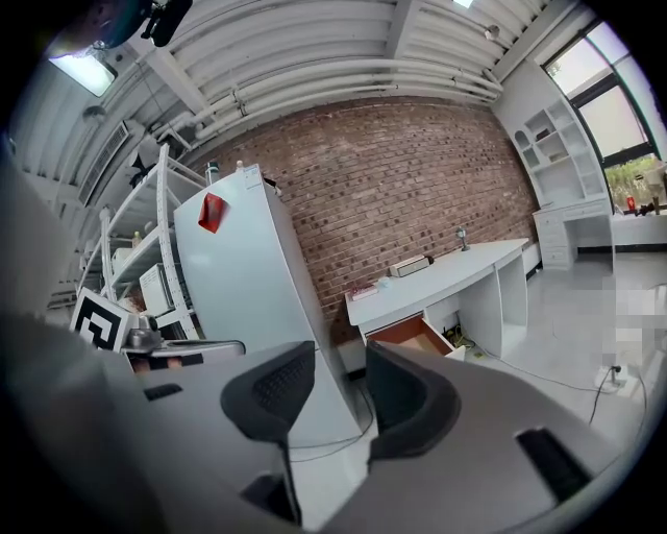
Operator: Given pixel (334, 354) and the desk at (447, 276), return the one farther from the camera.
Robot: Pixel (334, 354) sits farther back.
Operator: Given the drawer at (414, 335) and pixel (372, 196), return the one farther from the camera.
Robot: Pixel (372, 196) sits farther back.
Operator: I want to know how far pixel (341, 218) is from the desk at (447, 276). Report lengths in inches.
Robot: Around 32.9 inches, point to point.
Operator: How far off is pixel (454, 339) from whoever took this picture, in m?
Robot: Pixel (454, 339) sits about 1.094 meters away.
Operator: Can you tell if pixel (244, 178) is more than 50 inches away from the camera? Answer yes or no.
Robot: No.
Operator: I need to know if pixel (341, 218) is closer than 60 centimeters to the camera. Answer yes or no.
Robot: No.
